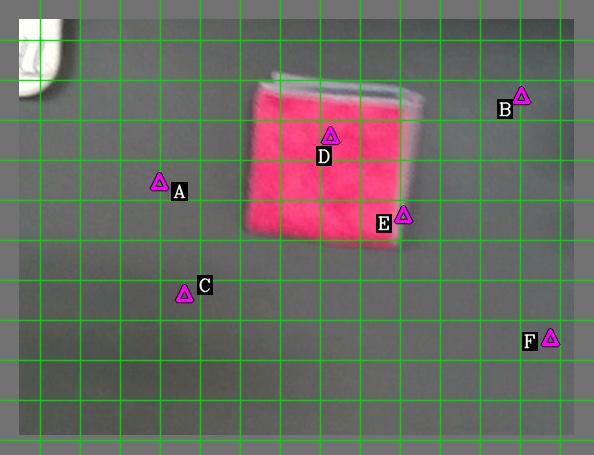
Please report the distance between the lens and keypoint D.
~512 millimeters
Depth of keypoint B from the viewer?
~515 millimeters
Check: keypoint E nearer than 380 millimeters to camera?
no
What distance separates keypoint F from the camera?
~537 millimeters
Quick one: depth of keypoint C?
~555 millimeters
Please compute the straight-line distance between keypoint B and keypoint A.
~291 millimeters
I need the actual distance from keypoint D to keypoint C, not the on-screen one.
~178 millimeters
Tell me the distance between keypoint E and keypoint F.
~156 millimeters
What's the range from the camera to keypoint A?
~544 millimeters
